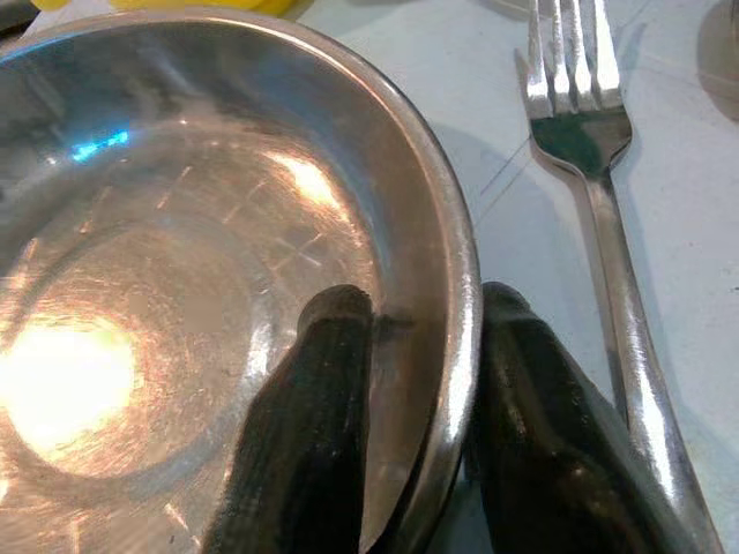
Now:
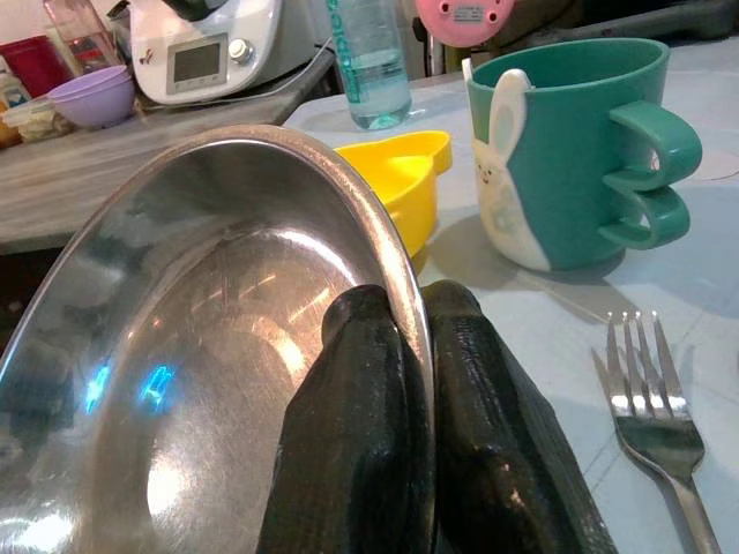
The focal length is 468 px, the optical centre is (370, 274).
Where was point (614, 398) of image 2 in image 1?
[533, 99]
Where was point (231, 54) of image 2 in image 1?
out of view
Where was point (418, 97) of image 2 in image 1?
out of view
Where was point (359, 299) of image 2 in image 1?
on the gripper
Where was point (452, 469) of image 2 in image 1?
on the gripper
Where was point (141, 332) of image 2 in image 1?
out of view
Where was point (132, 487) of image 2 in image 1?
out of view
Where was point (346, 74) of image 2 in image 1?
out of view
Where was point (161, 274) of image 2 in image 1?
out of view
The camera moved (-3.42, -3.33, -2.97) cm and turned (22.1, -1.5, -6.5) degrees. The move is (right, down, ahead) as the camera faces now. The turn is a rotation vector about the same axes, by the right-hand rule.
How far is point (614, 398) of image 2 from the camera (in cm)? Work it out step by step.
Match in image 1: (533, 99)
Lens distortion: small
Without the rotation = (533, 99) rotated by (-22.1, 1.5, 6.5) degrees = (545, 305)
Disparity in y = 305 - 398 = -93 px
Pixels from centre = 305 - 274 = 31 px
Depth = (focal length * move down - pixels from centre * move ahead) / disparity = (468 * (-3.33) - 31 * (-2.97)) / (-93) = (-1558.44 - (-92.07)) / (-93) = -1466.37 / (-93) = 15.8 cm
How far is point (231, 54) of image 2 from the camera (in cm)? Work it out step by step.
Match in image 1: out of view, so can't triangulate
Depth ~ 70.4 cm
